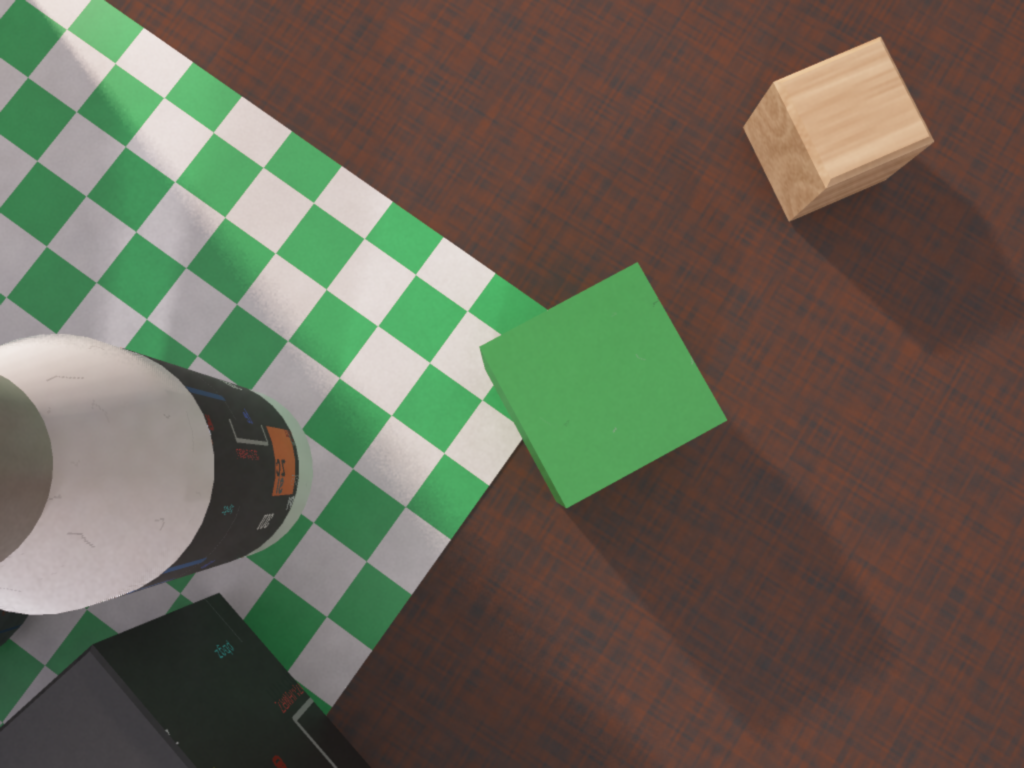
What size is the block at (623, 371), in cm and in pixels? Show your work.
Real size: about 4.2 cm
Edges: (518, 429), (681, 340)
Size in pixels = sqrt((681 - 518)^2 + (429 - 340)^2) = 186 px
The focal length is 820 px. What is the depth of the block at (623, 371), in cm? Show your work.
Depth = focal length * real size / size in pixels = 820 * 4.2 / 186 = 18.5 cm
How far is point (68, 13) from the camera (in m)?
0.239
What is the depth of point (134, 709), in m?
0.151
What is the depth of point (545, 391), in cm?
18.6
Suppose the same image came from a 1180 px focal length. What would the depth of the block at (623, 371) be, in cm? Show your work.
Depth = focal length * real size / size in pixels = 1180 * 4.2 / 186 = 26.6 cm
